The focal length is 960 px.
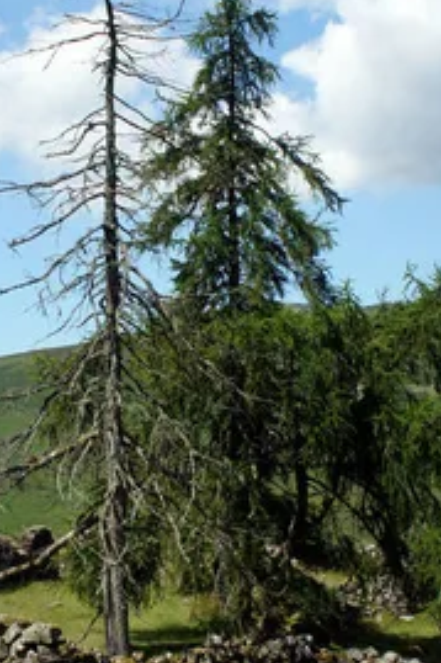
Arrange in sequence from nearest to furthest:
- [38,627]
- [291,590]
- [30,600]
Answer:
[38,627]
[291,590]
[30,600]

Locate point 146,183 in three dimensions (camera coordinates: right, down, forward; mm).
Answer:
(-1650, -3277, 21267)

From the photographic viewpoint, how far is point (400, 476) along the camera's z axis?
24040mm

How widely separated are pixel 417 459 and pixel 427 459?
0.27m

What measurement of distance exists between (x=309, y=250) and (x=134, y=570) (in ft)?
31.7

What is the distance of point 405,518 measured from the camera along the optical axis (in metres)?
24.5

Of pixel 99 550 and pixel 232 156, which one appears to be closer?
pixel 99 550

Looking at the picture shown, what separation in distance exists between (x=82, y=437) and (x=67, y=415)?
2.86 meters

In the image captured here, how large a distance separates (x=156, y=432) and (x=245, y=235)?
7.07 m

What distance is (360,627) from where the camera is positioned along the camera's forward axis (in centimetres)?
2788

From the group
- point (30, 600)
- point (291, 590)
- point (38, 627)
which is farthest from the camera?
point (30, 600)

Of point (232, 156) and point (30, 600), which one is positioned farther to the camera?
point (30, 600)

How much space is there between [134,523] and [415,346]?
8.44 m

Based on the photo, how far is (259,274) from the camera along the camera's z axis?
25.3m

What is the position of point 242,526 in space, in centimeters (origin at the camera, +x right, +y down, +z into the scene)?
(51, 470, 2349)

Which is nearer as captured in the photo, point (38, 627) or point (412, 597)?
point (38, 627)

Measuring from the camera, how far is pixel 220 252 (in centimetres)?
2539

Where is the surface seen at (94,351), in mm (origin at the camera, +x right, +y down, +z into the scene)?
(-2763, 432, 20985)

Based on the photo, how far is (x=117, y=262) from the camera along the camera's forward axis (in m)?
20.3

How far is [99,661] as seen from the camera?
19.5 meters

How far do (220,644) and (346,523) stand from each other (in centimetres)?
697

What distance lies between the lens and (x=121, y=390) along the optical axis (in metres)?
20.8

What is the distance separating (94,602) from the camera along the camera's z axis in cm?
2365
